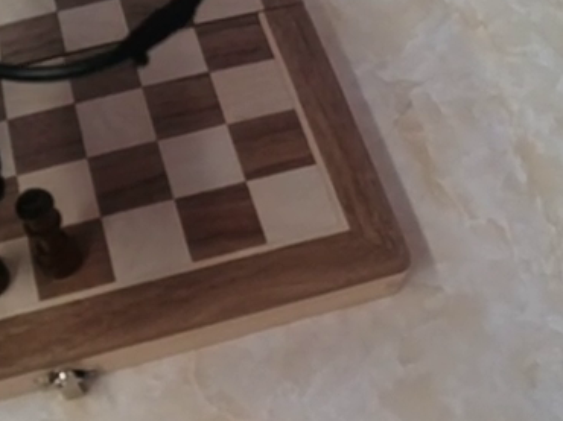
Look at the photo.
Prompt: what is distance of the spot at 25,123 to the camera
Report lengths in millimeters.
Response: 329 millimeters

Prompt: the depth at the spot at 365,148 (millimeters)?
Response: 330 millimeters

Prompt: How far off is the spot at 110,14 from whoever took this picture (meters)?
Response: 0.361 meters

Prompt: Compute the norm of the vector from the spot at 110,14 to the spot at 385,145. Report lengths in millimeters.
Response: 144 millimeters

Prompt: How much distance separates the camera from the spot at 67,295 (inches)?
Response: 11.4 inches

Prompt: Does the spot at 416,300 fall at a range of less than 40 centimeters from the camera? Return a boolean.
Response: true

